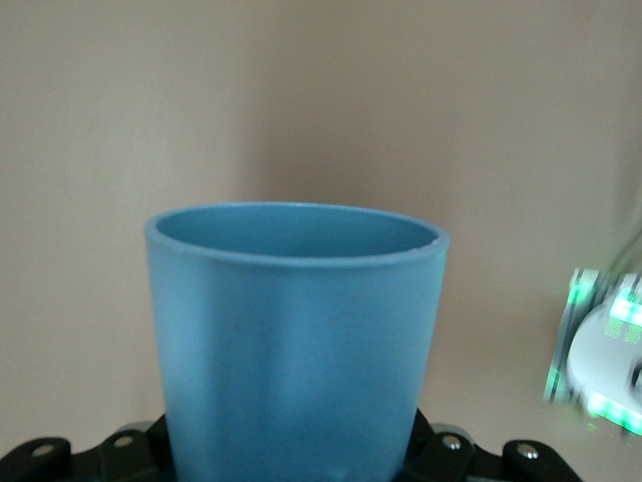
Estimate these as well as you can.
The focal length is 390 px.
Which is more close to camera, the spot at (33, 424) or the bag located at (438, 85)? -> Can't see any bag
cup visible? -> Yes
